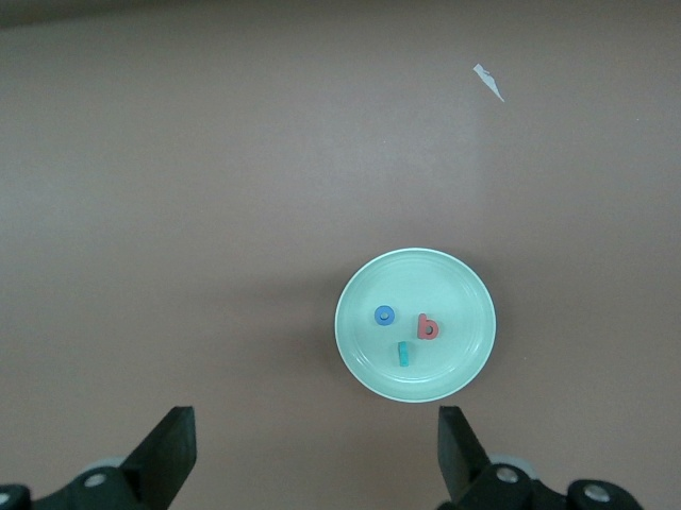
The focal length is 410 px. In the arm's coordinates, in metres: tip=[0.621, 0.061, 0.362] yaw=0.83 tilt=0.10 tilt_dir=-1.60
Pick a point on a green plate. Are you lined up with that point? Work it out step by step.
Green plate: at (412, 281)
Going straight down, the gripper lands at: (357, 264)
Offset right in the image ≈ 0.068 m
Offset up in the image ≈ -0.020 m
Image right, in the arm's axes = (cos(yaw), sin(yaw)) = (cos(0.83), sin(0.83)) = (0.675, 0.738)
Image up, in the arm's axes = (-sin(yaw), cos(yaw)) = (-0.738, 0.675)
Move = offset right × image right + offset up × image up = 0.068 × (0.675, 0.738) + (-0.020) × (-0.738, 0.675) = (0.061, 0.037) m
New position = tip + move = (0.621, 0.061) + (0.061, 0.037) = (0.682, 0.098) m
Length of the move = √(0.061² + 0.037²) = 0.071 m
Lined up (within 0.02 m)? 0.071 ≥ 0.02, so no
